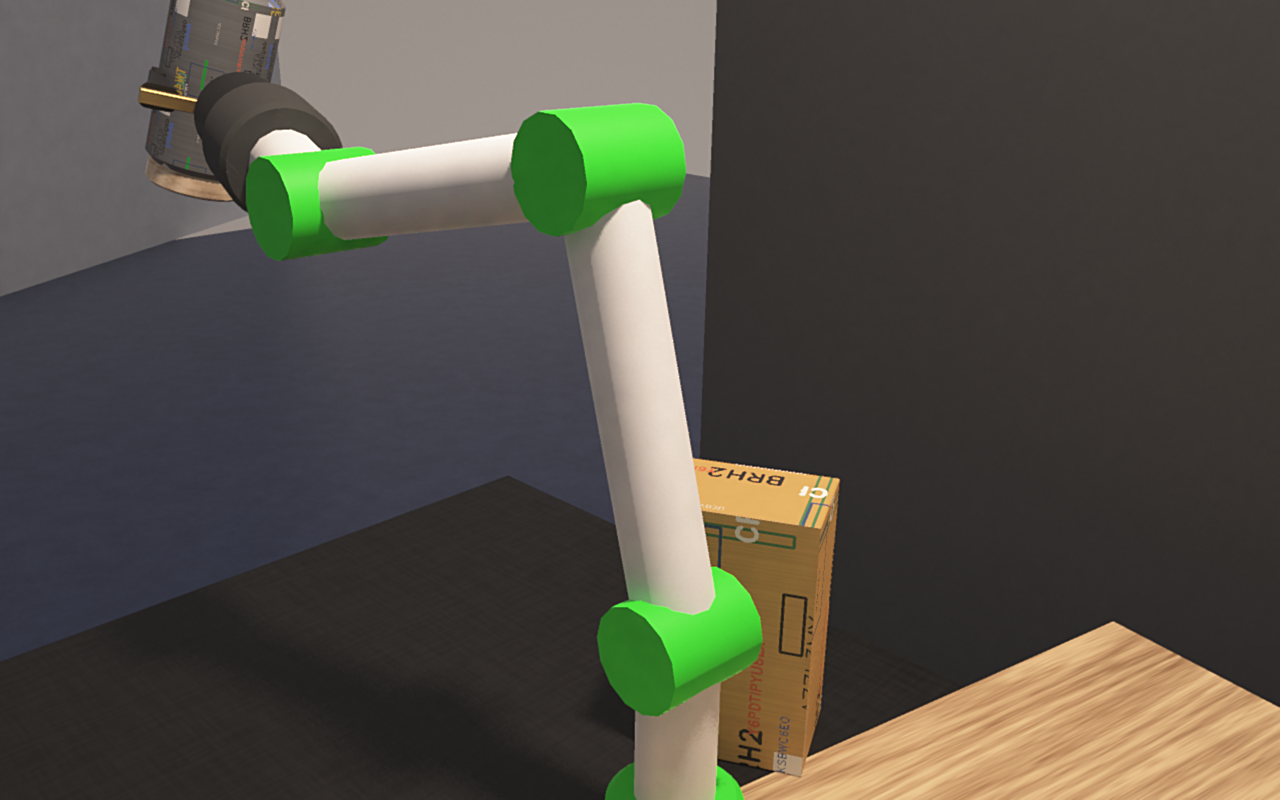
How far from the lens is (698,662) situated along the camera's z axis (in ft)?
1.713

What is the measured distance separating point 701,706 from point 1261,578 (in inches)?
21.27

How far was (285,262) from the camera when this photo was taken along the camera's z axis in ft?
14.351

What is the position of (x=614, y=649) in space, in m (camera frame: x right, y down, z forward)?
(-0.012, 0.118, 0.542)

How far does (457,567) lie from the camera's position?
870mm

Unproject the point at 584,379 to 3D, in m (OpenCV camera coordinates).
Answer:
(-0.153, -0.057, 3.176)

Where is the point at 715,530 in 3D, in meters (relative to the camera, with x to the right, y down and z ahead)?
(0.040, 0.069, 0.612)

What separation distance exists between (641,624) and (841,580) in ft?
2.178

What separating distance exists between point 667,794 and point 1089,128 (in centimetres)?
60.2

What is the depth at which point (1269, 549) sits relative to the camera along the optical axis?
0.852m

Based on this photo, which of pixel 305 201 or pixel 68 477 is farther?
pixel 68 477

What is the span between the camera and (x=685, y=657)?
516 millimetres

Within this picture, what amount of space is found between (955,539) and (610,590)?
14.51 inches

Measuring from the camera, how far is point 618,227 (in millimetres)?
502

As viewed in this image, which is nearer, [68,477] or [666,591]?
[666,591]

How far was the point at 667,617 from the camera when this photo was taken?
523 mm

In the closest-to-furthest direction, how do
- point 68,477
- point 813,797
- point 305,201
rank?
point 305,201 → point 813,797 → point 68,477

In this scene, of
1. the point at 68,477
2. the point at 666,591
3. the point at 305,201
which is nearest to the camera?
the point at 666,591

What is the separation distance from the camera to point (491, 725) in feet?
2.259

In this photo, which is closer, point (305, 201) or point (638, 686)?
point (638, 686)

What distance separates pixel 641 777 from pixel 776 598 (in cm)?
11.8

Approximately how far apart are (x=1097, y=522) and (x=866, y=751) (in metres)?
0.380

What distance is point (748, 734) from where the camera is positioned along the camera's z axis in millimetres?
649
